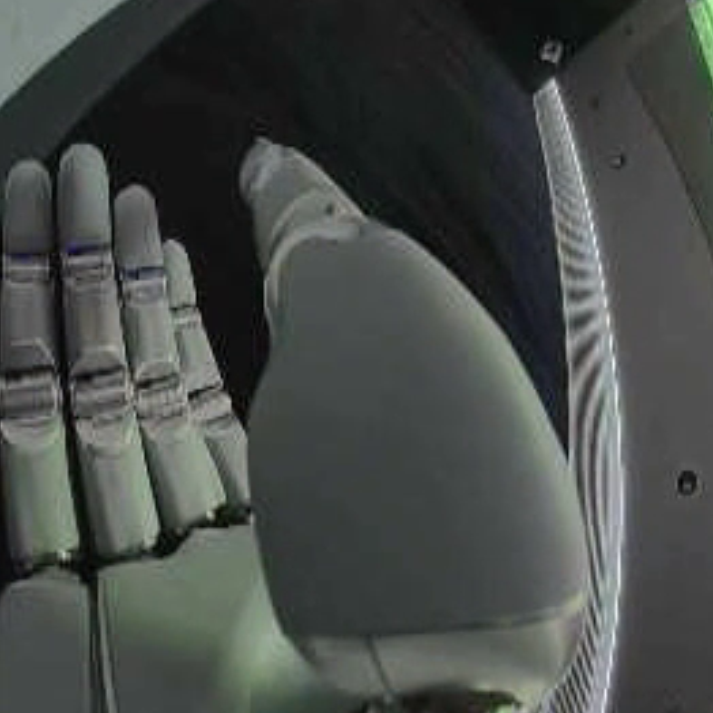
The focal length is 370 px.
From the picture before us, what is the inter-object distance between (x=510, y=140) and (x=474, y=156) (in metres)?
0.625

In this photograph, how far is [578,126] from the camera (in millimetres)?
2268

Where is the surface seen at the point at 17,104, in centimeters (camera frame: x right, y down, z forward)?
(-23.5, -14.1, 15.9)

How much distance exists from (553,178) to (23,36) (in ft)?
8.770

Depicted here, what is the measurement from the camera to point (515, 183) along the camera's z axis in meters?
1.783

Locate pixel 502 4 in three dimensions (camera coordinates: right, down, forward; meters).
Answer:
(1.339, -2.271, 2.419)

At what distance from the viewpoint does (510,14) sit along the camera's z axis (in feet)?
8.098

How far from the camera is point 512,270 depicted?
148.5 cm

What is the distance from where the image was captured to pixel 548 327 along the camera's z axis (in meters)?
1.594

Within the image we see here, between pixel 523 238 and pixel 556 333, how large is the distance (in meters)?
0.390

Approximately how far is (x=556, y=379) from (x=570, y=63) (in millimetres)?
2559

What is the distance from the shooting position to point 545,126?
246.5 cm

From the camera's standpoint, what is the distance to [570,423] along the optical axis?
4.924 feet

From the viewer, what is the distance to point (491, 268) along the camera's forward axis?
53.34 inches

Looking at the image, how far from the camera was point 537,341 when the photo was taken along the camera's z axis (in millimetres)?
1488

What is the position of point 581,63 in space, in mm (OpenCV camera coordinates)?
(2049, -1908, 2508)

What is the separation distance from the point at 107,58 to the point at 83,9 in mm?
96
